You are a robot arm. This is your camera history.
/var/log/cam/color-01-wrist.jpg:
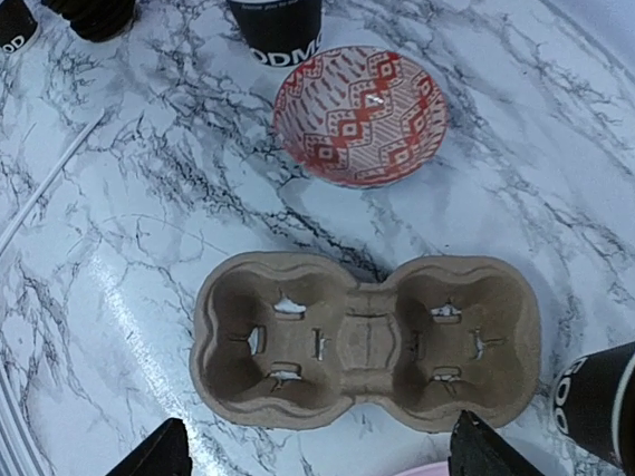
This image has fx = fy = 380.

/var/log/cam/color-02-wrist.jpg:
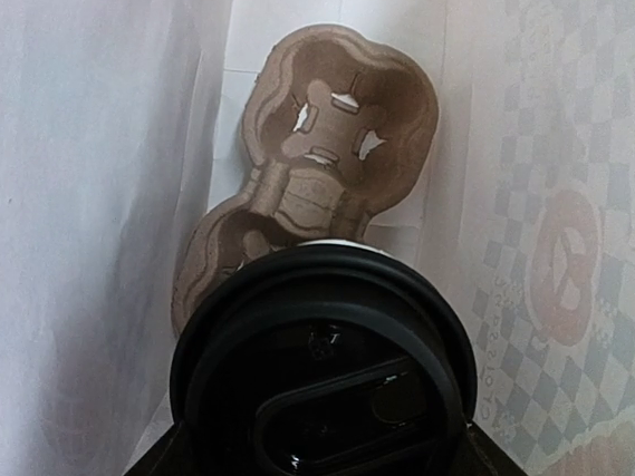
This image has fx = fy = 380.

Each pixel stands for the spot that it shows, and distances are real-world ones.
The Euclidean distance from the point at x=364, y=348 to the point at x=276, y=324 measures 0.8 inches.
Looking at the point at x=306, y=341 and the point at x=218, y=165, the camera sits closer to the point at x=306, y=341.
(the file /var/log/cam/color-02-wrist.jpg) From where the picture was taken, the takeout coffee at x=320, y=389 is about 3.2 inches away.
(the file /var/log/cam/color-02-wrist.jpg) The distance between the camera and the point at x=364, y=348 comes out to 3.3 inches.
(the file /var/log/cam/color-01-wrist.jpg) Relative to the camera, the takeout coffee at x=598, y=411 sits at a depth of 6.1 inches.
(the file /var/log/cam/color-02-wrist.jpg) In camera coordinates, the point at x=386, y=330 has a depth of 3.1 inches.
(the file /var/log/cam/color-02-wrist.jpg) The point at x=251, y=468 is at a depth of 3.1 inches.
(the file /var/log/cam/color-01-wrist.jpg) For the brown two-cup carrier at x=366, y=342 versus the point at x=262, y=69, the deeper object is the point at x=262, y=69.
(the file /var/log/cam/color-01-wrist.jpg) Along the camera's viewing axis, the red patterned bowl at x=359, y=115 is 11.6 inches out.
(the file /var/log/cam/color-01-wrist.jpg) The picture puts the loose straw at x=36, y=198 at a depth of 12.5 inches.
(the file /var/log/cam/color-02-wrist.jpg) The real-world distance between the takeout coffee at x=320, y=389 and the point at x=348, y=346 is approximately 0.5 inches.
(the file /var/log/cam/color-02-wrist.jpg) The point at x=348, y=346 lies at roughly 3.3 inches from the camera.
